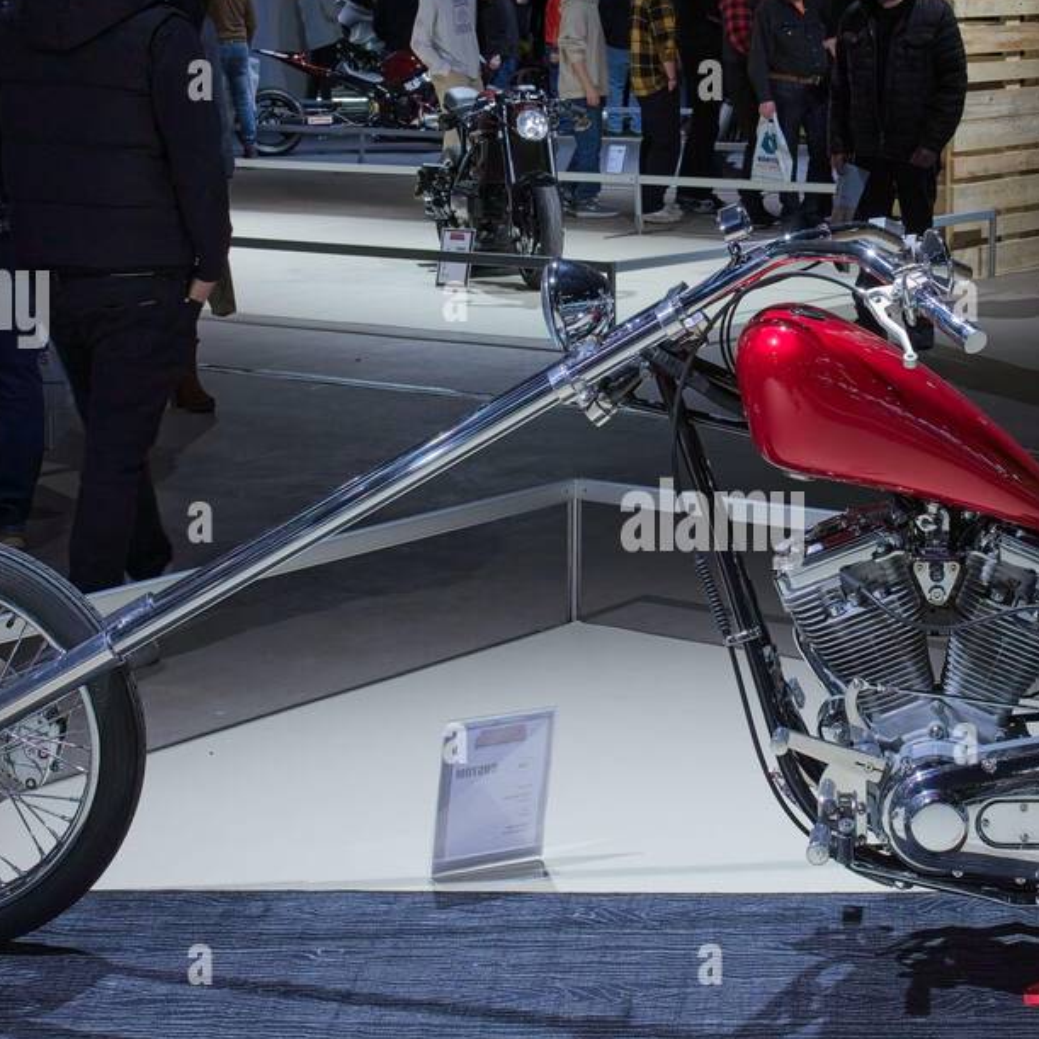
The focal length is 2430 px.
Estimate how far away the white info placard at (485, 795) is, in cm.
433.2
